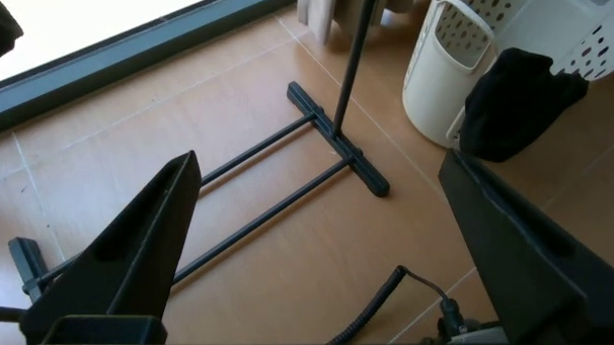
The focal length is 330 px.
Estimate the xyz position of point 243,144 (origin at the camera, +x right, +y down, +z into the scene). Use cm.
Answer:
(-16.5, -7.5, 86.1)

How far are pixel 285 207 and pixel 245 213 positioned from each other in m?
0.094

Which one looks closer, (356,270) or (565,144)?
(356,270)

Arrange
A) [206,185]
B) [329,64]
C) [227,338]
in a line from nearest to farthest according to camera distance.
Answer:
1. [227,338]
2. [206,185]
3. [329,64]

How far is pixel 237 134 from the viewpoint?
2.861ft

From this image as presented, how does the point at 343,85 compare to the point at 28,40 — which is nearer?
the point at 343,85

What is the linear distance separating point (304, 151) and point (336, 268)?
12.08 inches

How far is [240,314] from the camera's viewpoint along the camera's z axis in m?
0.683

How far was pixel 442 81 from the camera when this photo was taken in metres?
0.716

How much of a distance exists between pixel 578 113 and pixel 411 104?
1.762 feet

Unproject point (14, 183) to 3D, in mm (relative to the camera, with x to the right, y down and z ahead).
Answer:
(-698, 27, 768)

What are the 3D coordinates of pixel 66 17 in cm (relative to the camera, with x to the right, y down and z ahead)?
(-62.9, -40.6, 84.7)

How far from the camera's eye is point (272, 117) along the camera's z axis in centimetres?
90.3

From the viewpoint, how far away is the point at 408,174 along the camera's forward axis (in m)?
0.856

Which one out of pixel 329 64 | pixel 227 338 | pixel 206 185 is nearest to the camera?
pixel 227 338

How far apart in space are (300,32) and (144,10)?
0.460 m

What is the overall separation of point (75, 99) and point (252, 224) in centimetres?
60.8

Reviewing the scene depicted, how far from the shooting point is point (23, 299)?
0.656 m

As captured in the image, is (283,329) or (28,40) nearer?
(283,329)

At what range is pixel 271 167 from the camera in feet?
2.750

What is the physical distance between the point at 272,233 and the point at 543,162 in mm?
748

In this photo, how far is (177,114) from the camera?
88.5 cm

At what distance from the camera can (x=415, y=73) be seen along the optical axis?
0.798 m
